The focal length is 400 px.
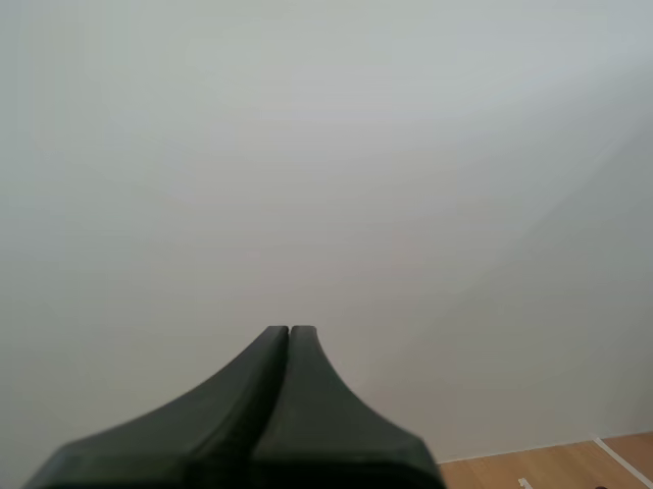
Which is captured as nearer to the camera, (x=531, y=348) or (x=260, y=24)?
(x=260, y=24)

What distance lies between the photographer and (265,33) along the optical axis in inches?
21.13

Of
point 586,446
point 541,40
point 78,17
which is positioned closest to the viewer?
point 78,17

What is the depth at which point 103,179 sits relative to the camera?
54.3 centimetres

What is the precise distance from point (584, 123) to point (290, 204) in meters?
0.46

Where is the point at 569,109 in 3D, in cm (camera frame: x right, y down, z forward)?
(35.2, -20.0, 58.5)

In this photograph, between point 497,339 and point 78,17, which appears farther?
point 497,339

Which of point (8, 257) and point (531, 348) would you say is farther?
point (531, 348)

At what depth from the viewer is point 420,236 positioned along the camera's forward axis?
1.936 ft

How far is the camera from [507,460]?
631 mm

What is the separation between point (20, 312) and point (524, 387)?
0.77m

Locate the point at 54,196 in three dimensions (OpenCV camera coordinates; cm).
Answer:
(-38.4, -6.5, 54.0)

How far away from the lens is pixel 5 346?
0.56 m

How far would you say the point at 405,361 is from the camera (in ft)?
2.02

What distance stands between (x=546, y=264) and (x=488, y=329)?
0.14 meters

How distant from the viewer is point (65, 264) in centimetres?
55.3

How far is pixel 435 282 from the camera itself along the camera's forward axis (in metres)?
0.60

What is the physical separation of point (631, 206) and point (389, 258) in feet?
1.28

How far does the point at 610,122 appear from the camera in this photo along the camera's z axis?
592 millimetres

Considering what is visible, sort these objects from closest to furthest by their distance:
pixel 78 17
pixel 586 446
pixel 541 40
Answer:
1. pixel 78 17
2. pixel 541 40
3. pixel 586 446

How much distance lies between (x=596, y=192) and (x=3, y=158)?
2.789 feet

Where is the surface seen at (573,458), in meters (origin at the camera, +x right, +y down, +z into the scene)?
(0.379, 0.341, 0.620)

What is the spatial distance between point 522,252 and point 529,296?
73 mm
